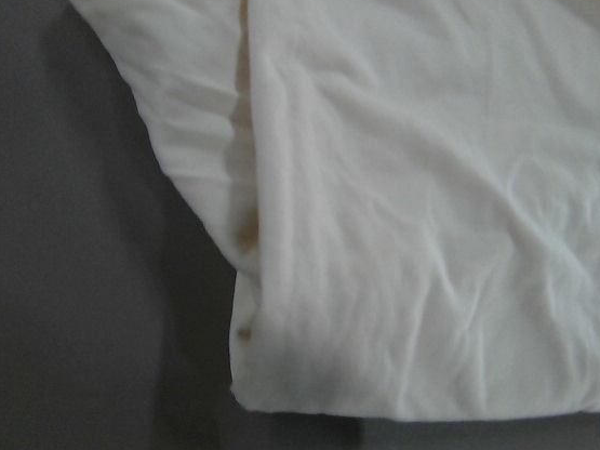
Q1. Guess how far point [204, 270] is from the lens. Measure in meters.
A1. around 0.167 meters

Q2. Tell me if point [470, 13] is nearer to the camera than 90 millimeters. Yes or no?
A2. no

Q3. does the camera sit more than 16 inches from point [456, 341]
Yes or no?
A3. no

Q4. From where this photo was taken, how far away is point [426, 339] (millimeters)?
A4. around 176 millimeters

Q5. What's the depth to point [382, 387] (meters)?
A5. around 0.168 meters

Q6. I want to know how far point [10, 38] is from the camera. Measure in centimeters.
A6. around 16.4 centimeters

